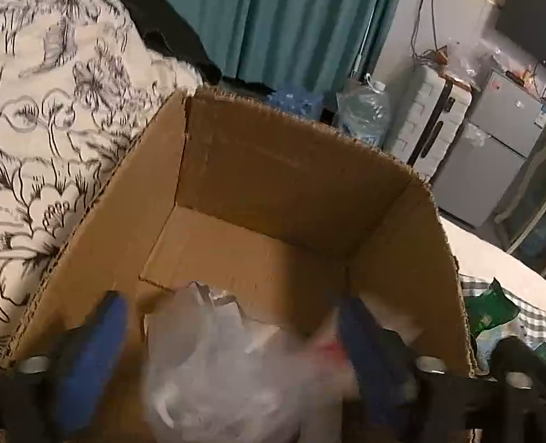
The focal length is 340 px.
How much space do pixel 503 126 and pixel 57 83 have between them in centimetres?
171.4

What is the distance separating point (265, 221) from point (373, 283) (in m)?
0.13

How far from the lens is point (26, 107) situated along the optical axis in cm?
20.8

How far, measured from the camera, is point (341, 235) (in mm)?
346

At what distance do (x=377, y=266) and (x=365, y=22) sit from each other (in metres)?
1.83

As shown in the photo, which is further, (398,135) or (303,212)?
(398,135)

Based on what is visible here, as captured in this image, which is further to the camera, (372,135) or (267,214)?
(372,135)

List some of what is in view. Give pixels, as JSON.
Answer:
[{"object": "clear jar", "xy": [222, 382]}]

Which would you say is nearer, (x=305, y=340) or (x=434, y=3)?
(x=305, y=340)

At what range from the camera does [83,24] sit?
30.7 centimetres

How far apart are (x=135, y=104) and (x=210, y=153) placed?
0.404ft

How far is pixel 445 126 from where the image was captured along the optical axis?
1421mm

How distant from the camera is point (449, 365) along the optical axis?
0.17 metres

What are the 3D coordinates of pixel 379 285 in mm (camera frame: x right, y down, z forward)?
(98, 58, 297)

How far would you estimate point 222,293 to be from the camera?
0.950ft

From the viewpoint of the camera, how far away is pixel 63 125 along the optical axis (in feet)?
0.79

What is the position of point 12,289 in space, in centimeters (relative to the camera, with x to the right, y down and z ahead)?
(-16.3, 4.6, 16.6)

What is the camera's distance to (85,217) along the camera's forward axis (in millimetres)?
151
